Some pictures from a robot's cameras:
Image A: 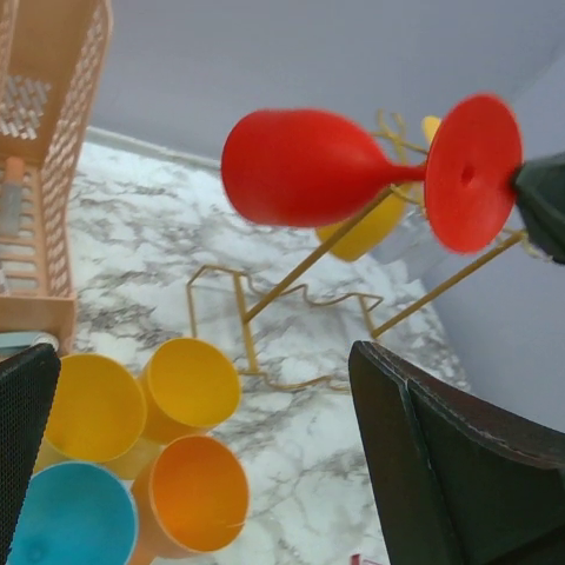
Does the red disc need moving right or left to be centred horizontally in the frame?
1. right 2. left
2

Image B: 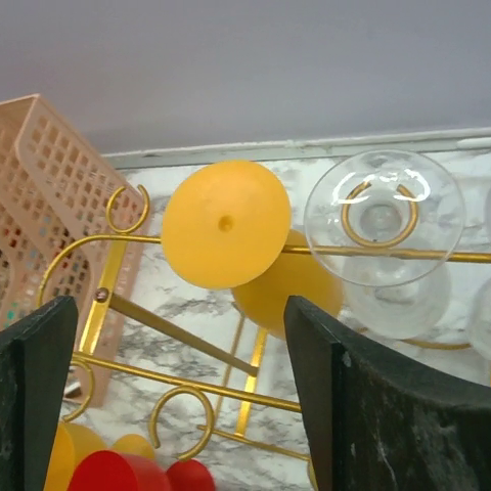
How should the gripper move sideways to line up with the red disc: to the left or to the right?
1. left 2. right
1

